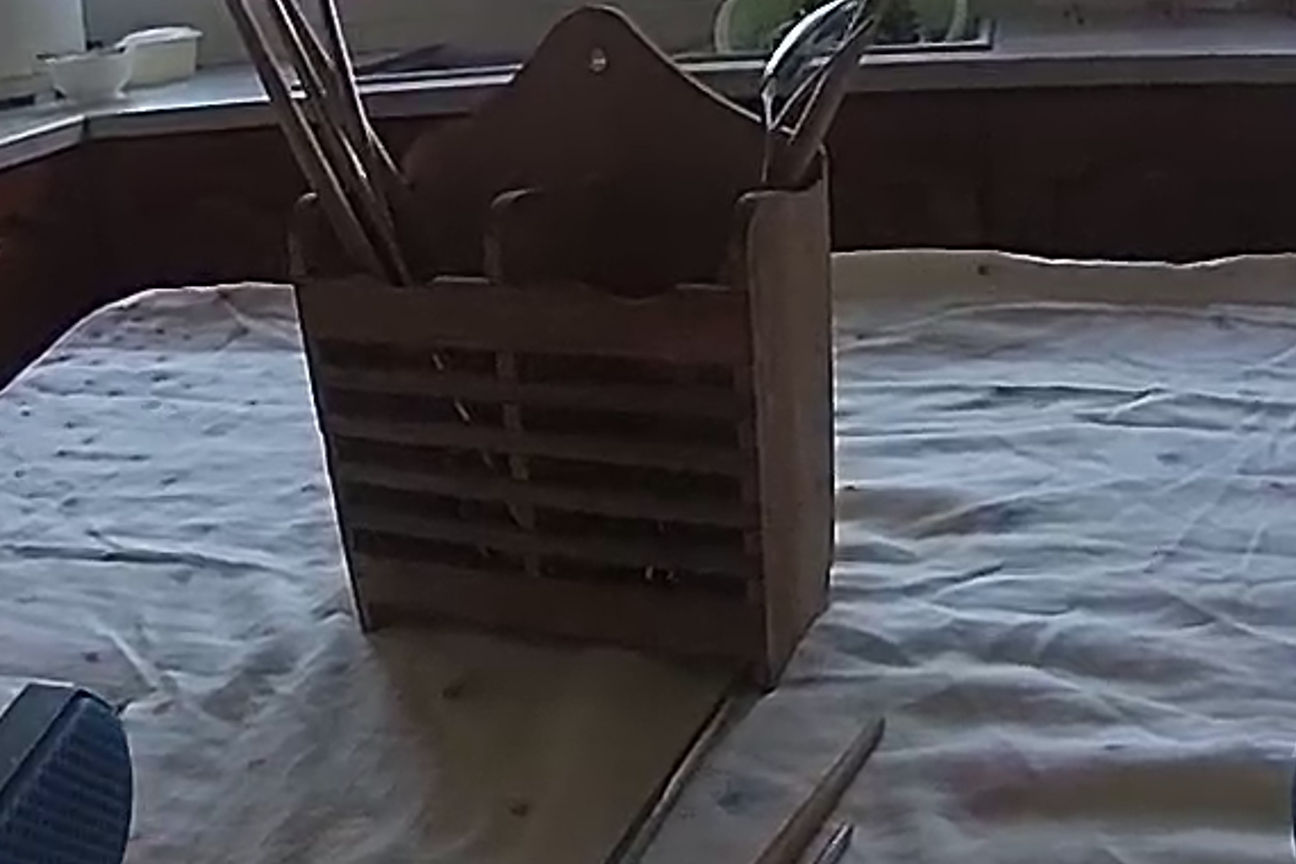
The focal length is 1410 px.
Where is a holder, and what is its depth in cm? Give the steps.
Position in the image: (574, 403)
Edge pixels: (293, 286), (831, 319)
Apparent size = √((831 − 293)² + (319 − 286)²) = 539 px
Actual size ≈ 16.0 cm
Distance from the camera = focal length × actual size ÷ apparent size = 1410 × 16.0 ÷ 539 = 41.9 cm
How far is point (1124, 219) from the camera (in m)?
1.394
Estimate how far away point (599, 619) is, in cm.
40.4
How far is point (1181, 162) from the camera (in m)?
1.365
